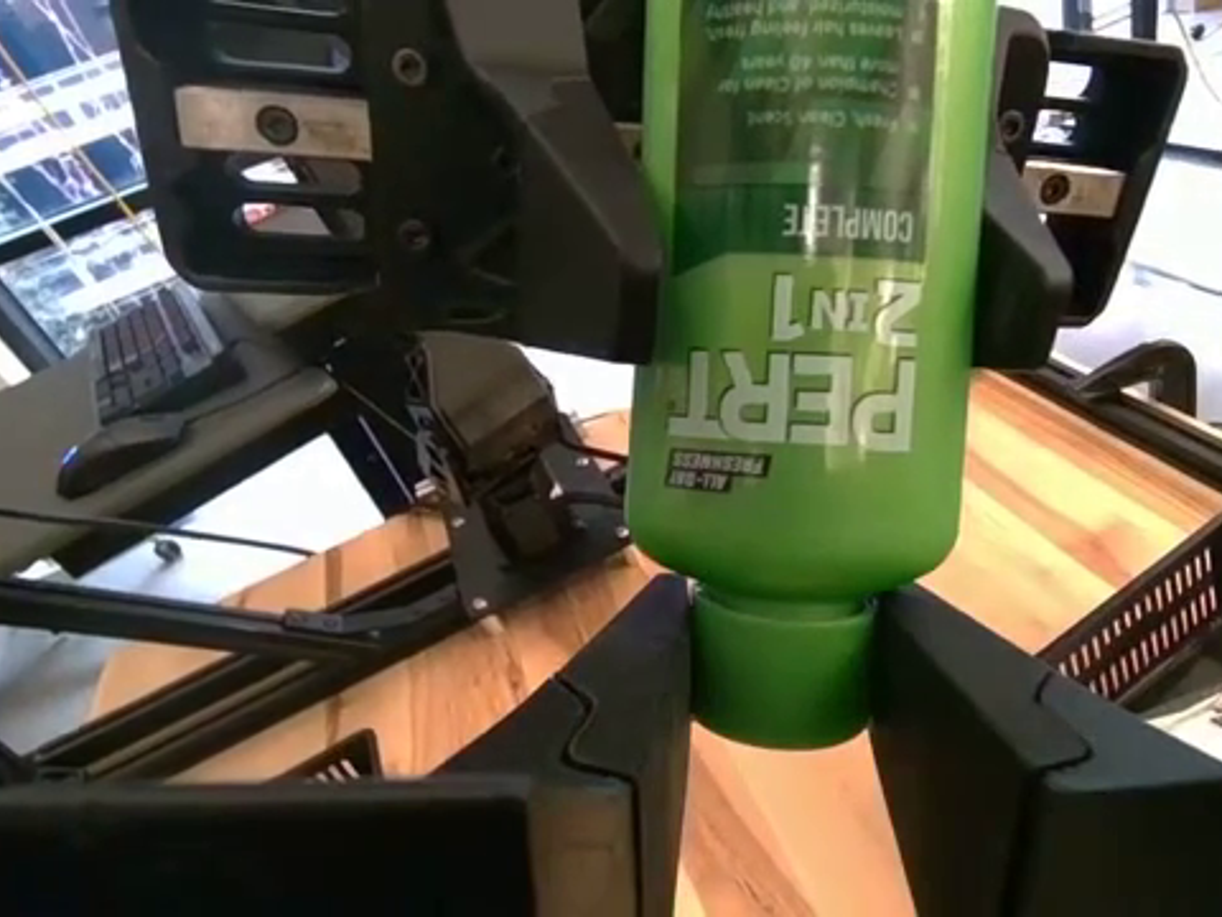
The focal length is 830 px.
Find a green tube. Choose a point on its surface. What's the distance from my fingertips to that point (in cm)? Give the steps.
Where the fingertips would meet: at (786, 599), depth: about 10.9 cm
Green tube: at (818, 98), depth: about 7.9 cm
Forward = object depth - fingertip depth = 7.9 - 10.9 = -3.0 cm
Right of the fingertips: about 0.0 cm
Down from the fingertips: about -5.3 cm
Distance = sqrt(forward^2 + right^2 + down^2) = sqrt((-3.0)^2 + 0.0^2 + (-5.3)^2) = 6.1 cm
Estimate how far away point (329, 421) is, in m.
0.857
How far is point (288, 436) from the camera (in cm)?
83.5
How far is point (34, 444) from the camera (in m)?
0.908
